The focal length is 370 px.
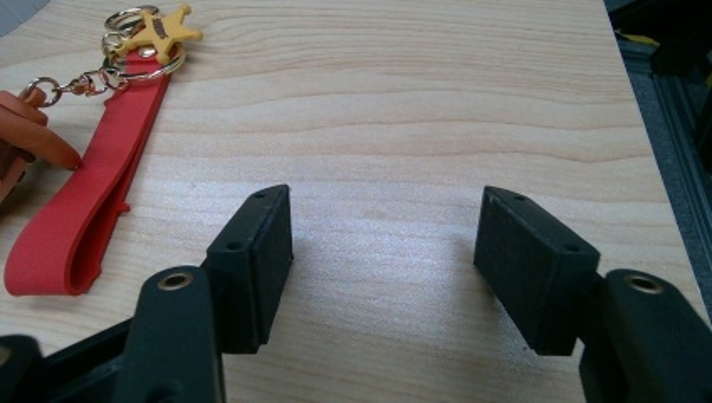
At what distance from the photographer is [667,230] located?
112mm

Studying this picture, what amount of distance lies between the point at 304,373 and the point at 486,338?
0.048m

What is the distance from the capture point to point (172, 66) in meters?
0.139

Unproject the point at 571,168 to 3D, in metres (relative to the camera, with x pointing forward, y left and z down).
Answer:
(0.123, -0.073, -0.011)

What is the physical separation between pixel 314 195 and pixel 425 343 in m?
0.055

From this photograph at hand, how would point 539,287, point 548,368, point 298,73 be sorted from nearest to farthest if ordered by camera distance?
point 539,287 < point 548,368 < point 298,73

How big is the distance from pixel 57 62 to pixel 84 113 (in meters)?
0.035

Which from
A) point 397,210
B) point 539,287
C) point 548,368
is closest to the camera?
point 539,287

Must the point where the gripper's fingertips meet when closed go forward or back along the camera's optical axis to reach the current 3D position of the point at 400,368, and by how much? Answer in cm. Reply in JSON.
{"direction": "back", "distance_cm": 2.0}

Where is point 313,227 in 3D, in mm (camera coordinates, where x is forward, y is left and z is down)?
(112, 13, 8)

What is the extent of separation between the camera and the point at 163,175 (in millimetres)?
122

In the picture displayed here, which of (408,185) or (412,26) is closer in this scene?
(408,185)

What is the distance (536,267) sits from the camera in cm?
6.9

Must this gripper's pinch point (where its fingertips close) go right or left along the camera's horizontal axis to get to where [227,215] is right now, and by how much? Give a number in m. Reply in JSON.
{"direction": "left", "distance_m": 0.049}

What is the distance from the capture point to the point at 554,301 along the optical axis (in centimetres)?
6.7

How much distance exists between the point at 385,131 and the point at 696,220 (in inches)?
34.70

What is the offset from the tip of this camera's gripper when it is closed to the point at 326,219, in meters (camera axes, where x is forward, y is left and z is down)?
(0.001, 0.018, -0.001)

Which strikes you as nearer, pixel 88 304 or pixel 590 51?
pixel 88 304

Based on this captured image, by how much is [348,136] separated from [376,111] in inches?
0.63

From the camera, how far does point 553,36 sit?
15.7 cm

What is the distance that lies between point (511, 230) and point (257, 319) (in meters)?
0.055

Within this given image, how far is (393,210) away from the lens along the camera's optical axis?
4.54 inches

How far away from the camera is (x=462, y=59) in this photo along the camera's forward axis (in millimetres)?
150

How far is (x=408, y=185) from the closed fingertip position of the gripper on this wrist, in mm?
17

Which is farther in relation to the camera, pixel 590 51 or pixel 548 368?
pixel 590 51

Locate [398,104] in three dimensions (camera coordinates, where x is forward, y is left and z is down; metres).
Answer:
(0.138, -0.016, -0.036)

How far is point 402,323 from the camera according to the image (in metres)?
0.098
